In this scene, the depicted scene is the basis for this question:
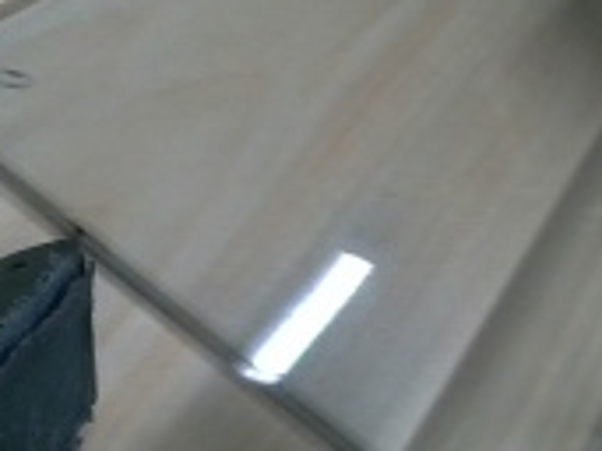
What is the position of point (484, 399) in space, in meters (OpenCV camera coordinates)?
(0.033, 0.032, 0.138)

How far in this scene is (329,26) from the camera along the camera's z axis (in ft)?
0.509

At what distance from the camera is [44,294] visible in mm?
77

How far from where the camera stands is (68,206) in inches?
4.43

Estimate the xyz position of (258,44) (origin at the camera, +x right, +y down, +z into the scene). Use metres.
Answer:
(-0.008, -0.034, 0.144)

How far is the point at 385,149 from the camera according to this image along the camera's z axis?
0.149m

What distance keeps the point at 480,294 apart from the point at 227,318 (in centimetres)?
5.4

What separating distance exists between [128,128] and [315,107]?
0.124 feet

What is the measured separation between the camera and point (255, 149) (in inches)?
5.27

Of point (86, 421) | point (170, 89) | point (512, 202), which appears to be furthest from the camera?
point (512, 202)

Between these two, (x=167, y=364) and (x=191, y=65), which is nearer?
(x=167, y=364)

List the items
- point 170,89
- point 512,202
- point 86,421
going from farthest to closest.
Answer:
1. point 512,202
2. point 170,89
3. point 86,421

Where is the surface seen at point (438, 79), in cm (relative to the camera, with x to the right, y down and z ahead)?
(3.0, -3.2, 16.6)

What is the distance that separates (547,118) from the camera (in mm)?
180

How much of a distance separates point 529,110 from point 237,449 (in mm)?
109

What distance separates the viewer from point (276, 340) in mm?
121

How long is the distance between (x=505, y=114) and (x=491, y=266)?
0.040 meters

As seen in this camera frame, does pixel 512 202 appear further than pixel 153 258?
Yes

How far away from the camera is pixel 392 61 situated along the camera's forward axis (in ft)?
0.526

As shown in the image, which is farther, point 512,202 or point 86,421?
point 512,202

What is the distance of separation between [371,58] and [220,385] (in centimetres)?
7.8

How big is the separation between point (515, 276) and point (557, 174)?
0.109 feet

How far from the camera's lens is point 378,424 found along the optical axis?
0.125 meters
